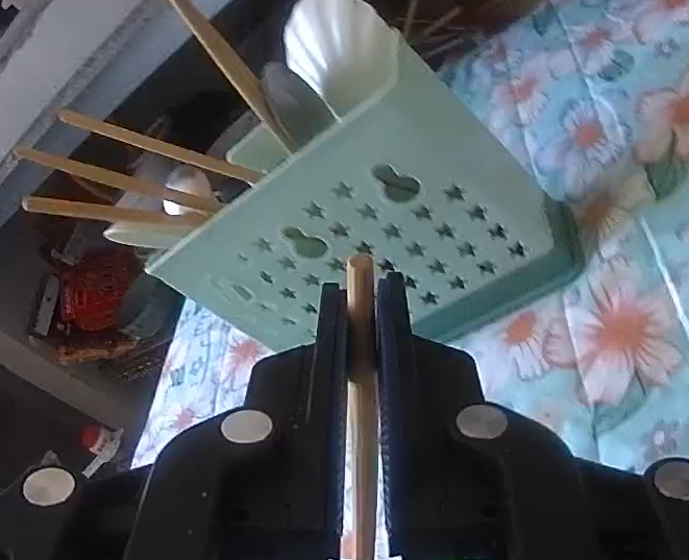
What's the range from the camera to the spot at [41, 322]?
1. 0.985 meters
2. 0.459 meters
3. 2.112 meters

1

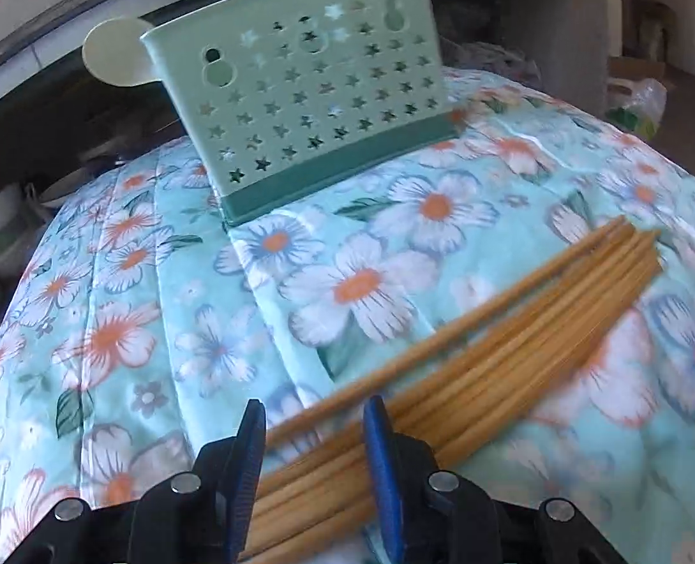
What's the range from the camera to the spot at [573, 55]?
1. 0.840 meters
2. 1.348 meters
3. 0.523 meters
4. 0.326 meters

3

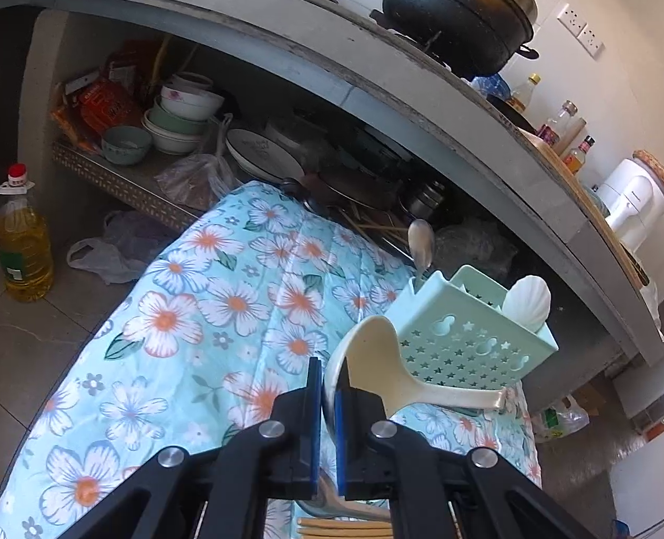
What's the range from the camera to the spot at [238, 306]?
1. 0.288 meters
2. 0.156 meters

1

